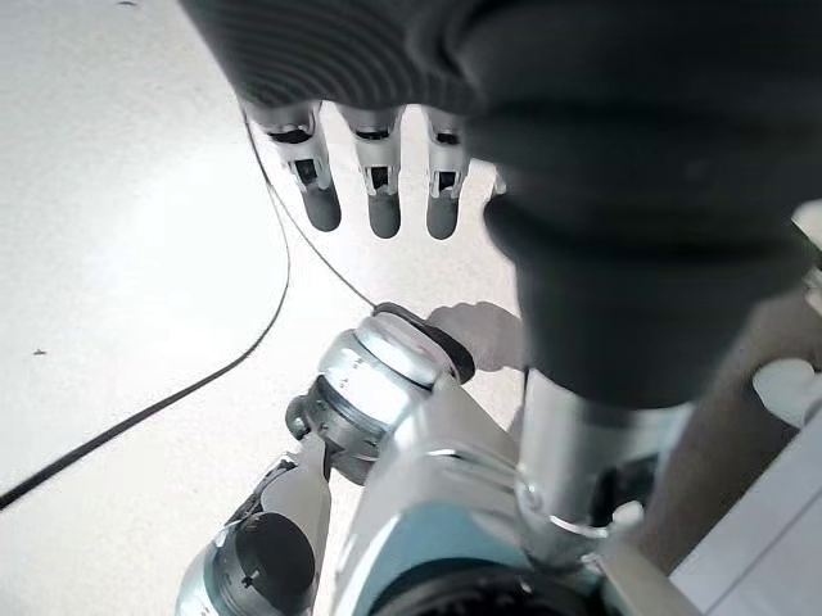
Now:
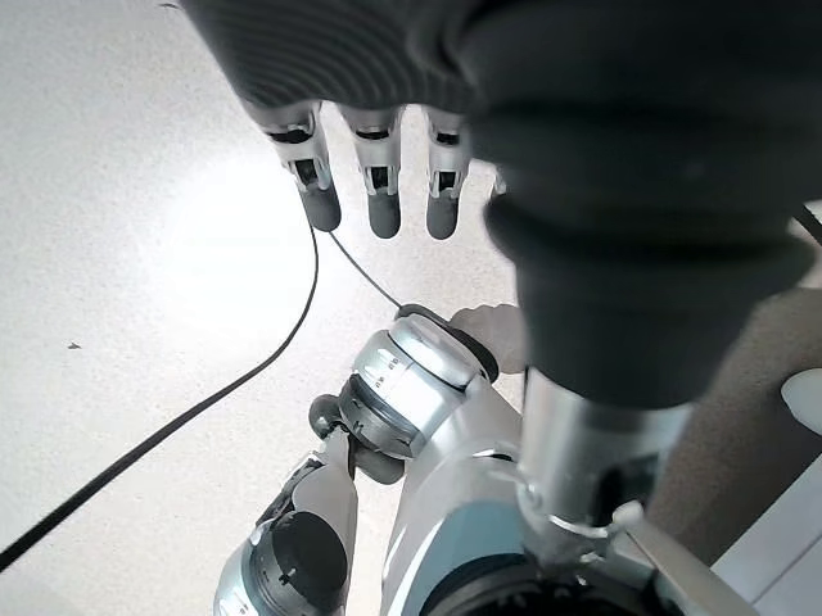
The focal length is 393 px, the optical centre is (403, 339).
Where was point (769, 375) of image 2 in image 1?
[742, 366]
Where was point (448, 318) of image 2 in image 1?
[425, 317]
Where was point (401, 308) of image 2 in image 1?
[375, 307]
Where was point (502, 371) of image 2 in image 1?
[479, 369]
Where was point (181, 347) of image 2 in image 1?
[151, 351]
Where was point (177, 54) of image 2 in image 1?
[138, 52]
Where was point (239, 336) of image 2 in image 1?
[210, 339]
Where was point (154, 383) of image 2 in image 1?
[124, 388]
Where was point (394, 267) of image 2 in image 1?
[368, 265]
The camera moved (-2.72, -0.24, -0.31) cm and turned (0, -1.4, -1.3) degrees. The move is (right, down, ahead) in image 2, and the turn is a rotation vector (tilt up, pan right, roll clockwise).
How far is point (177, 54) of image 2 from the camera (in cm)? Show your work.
Same point in image 1: (138, 52)
Lens distortion: small
Corrected for the turn = (138, 52) rotated by (0, 1.4, 1.3) degrees = (158, 51)
Disparity in x = 158 - 177 = -19 px
Pixels from centre = 158 - 403 = -245 px
Depth = (focal length * move right - pixels from centre * move ahead) / disparity = (393 * (-2.72) - (-245) * (-0.31)) / (-19) = (-1068.96 - 75.95) / (-19) = -1144.91 / (-19) = 60.3 cm
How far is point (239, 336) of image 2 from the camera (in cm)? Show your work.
Same point in image 1: (210, 339)
Lens distortion: small
Corrected for the turn = (210, 339) rotated by (0, 1.4, 1.3) degrees = (222, 335)
Disparity in x = 222 - 239 = -17 px
Pixels from centre = 222 - 403 = -181 px
Depth = (focal length * move right - pixels from centre * move ahead) / disparity = (393 * (-2.72) - (-181) * (-0.31)) / (-17) = (-1068.96 - 56.11) / (-17) = -1125.07 / (-17) = 66.2 cm
